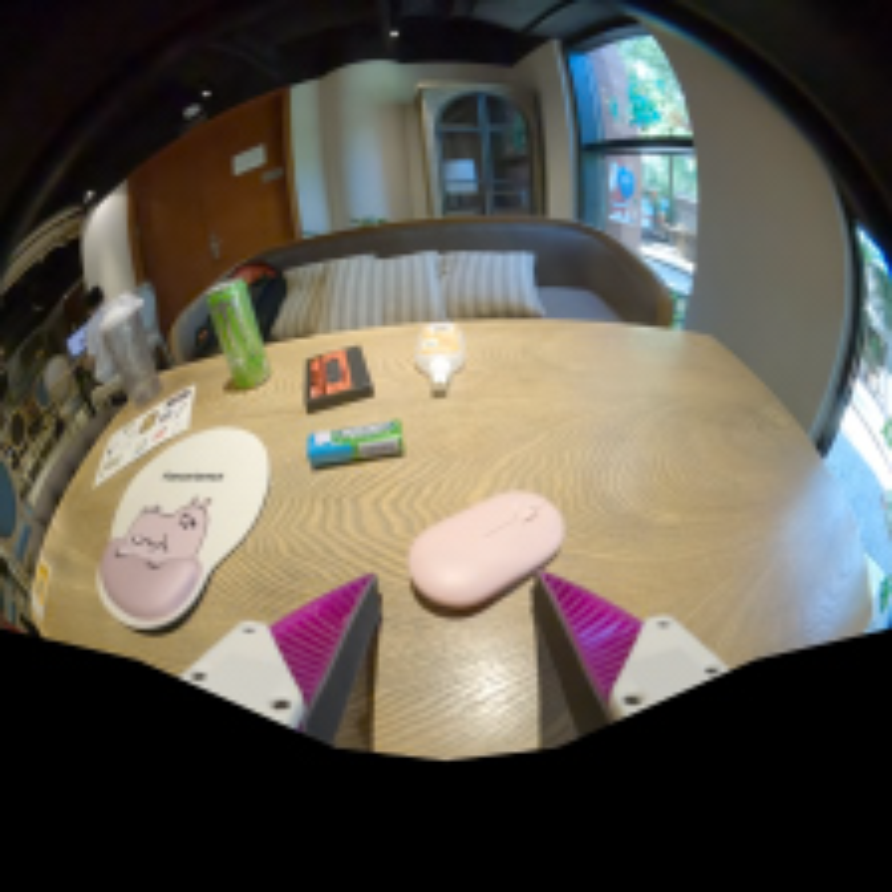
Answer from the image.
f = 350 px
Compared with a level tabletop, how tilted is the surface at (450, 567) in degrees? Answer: 5
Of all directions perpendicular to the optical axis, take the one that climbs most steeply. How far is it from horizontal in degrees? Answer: 49
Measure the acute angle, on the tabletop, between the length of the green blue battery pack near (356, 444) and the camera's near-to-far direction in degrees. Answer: 86
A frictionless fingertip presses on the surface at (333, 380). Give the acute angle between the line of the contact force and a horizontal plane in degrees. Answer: 89
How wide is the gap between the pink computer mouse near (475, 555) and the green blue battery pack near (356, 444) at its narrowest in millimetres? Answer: 91
